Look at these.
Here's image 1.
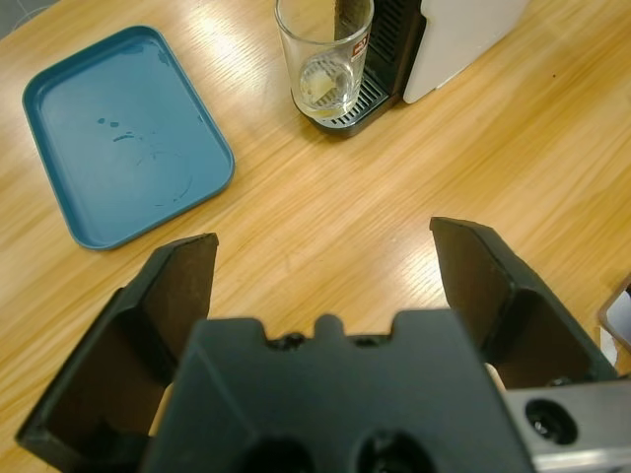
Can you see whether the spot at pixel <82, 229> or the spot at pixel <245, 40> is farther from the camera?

From the camera's viewpoint, the farther of the spot at pixel <82, 229> and the spot at pixel <245, 40> is the spot at pixel <245, 40>.

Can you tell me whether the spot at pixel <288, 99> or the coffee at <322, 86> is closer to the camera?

Of the spot at pixel <288, 99> and the coffee at <322, 86>, the lower depth value goes to the coffee at <322, 86>.

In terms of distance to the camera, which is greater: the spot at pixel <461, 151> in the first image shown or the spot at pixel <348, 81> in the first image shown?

Comparing the spot at pixel <348, 81> in the first image shown and the spot at pixel <461, 151> in the first image shown, the more distant object is the spot at pixel <461, 151> in the first image shown.

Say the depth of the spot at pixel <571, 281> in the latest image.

The distance between the camera and the spot at pixel <571, 281> in the latest image comes out to 27.5 centimeters.

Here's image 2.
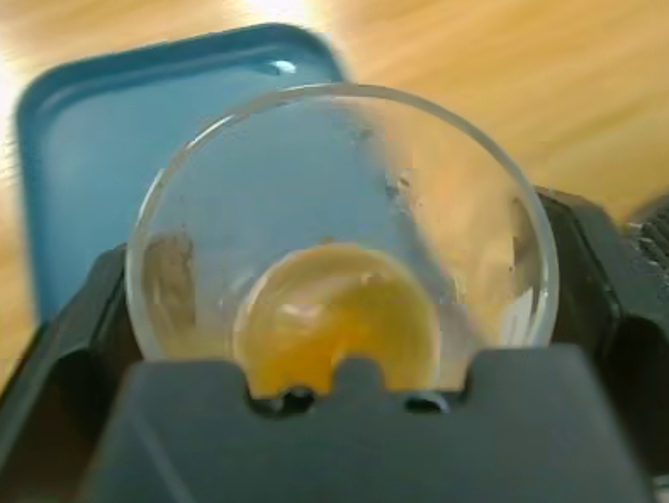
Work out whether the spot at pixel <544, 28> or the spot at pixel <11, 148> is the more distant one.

For the spot at pixel <544, 28> versus the spot at pixel <11, 148>, the deeper object is the spot at pixel <544, 28>.

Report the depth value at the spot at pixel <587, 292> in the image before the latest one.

The estimated depth of the spot at pixel <587, 292> in the image before the latest one from the camera is 27.2 centimeters.

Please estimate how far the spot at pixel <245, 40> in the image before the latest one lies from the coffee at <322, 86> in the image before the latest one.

Going straight from the spot at pixel <245, 40> in the image before the latest one to the coffee at <322, 86> in the image before the latest one covers 17.0 centimeters.

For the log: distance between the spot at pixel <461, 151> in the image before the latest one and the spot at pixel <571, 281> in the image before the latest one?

The direct distance between the spot at pixel <461, 151> in the image before the latest one and the spot at pixel <571, 281> in the image before the latest one works out to 16.4 centimeters.

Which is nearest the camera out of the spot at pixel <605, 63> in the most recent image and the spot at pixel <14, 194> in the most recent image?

Measured from the camera, the closer of the spot at pixel <605, 63> in the most recent image and the spot at pixel <14, 194> in the most recent image is the spot at pixel <14, 194> in the most recent image.

